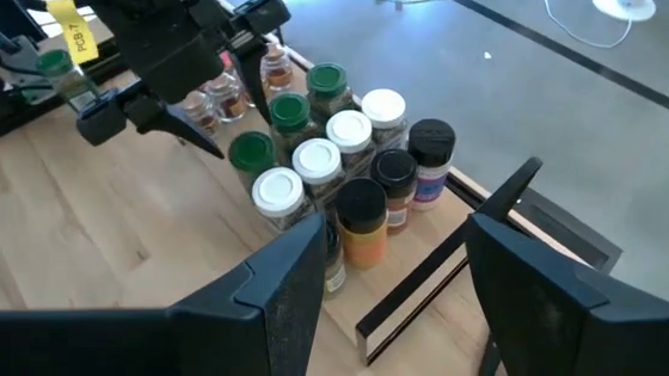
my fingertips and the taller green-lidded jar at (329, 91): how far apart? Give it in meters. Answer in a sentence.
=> The distance from the fingertips to the taller green-lidded jar at (329, 91) is 0.321 meters.
